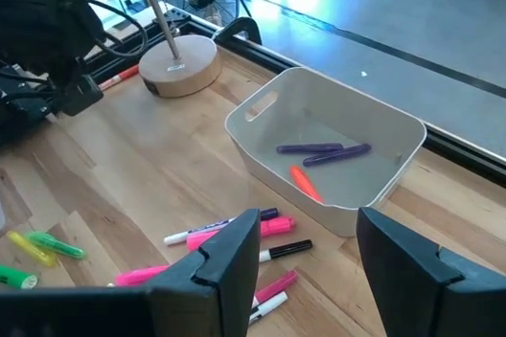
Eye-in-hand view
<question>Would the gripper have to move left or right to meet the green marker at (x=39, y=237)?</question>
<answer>left</answer>
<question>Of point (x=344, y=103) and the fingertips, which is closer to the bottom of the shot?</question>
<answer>the fingertips</answer>
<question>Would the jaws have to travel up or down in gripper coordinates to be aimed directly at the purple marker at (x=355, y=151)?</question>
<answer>down</answer>
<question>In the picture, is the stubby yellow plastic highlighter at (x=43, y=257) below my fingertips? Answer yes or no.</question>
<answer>yes</answer>
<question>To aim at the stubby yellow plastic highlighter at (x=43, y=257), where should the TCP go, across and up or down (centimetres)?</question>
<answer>left: 29.5 cm; down: 17.1 cm</answer>
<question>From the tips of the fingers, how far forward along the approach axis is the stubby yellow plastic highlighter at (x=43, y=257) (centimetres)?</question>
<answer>20.7 cm</answer>
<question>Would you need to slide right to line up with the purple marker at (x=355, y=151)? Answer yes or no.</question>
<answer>yes</answer>
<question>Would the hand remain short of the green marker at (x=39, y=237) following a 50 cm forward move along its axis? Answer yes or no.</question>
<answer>no</answer>
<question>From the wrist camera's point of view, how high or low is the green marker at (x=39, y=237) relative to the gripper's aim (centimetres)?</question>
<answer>down: 15.9 cm</answer>
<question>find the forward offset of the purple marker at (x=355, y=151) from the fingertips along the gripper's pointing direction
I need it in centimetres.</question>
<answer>28.8 cm</answer>
